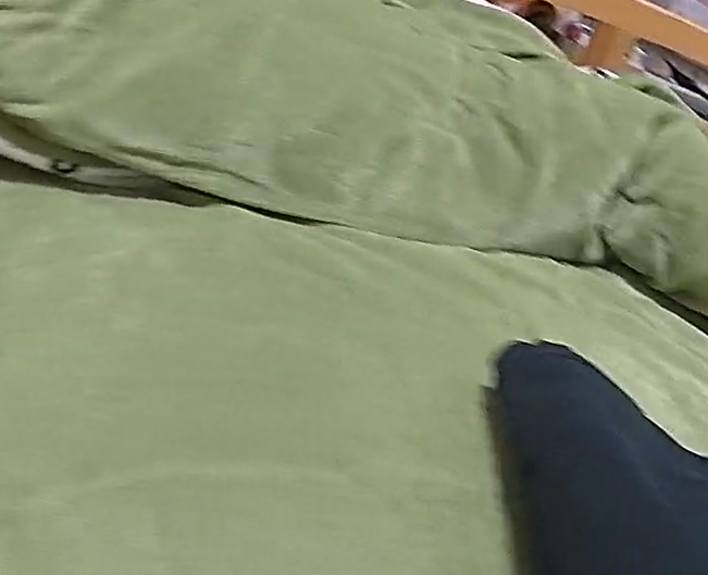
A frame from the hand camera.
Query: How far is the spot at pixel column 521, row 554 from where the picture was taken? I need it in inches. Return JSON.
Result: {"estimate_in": 12.0}
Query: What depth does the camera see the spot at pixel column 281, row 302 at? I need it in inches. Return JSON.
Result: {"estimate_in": 17.7}
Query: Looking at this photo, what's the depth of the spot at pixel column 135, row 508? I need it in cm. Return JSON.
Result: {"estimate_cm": 28.4}
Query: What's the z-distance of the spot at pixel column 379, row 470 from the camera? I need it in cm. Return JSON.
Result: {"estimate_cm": 33.5}
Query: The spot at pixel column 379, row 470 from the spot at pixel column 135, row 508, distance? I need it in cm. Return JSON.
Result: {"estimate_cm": 12.5}
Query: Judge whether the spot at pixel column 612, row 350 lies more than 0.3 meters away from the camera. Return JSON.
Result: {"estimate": true}
